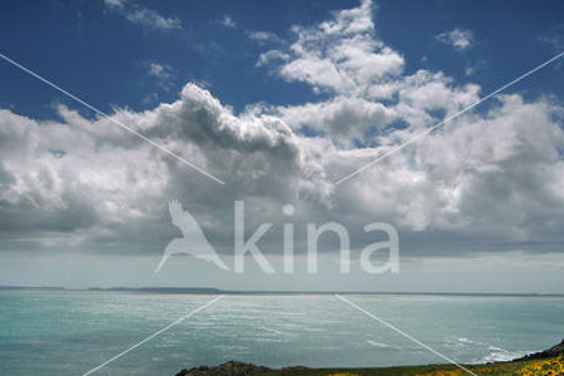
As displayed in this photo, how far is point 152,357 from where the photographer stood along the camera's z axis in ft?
237

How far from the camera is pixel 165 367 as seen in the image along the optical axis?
203 feet

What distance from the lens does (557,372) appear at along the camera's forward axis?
10578 millimetres

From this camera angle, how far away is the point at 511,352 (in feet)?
226

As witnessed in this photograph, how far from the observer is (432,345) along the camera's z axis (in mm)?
75726

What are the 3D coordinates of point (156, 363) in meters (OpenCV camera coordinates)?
(-22.00, 31.27, 65.90)

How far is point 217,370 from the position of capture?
45561 millimetres

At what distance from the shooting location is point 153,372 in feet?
193

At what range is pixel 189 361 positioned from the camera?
218 ft

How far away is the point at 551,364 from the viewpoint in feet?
43.7
